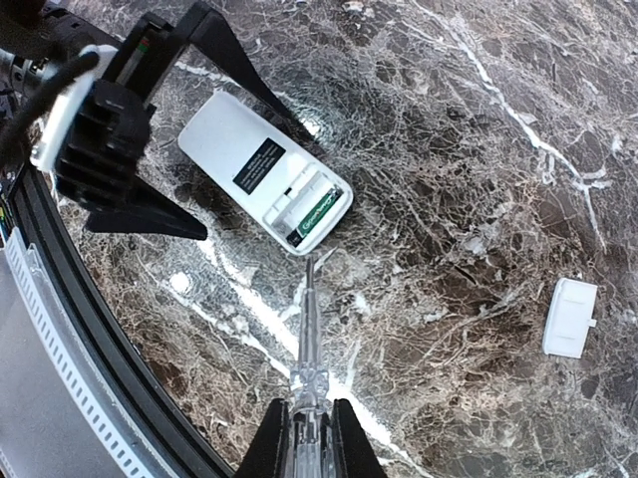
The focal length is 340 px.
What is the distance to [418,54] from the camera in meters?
0.210

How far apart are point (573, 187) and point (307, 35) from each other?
0.222 m

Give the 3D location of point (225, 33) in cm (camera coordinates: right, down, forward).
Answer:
(-4.0, -9.9, 14.1)

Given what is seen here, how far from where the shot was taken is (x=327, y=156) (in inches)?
8.75

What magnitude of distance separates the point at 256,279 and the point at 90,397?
8.98 inches

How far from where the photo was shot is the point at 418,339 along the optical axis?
0.199 metres

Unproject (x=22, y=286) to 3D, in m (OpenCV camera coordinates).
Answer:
(-0.347, 0.056, 0.309)

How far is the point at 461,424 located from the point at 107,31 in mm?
517

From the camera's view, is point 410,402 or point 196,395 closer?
point 410,402

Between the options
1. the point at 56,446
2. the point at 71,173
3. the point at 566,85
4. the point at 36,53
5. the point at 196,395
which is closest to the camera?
the point at 71,173

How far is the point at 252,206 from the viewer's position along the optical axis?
214 millimetres

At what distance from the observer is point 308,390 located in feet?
0.299

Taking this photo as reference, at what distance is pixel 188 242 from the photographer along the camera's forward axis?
0.810 ft

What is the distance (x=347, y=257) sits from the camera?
0.214 meters

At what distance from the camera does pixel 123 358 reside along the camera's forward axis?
25.9 centimetres

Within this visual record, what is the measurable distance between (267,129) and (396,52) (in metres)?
0.109

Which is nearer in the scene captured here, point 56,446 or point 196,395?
point 196,395

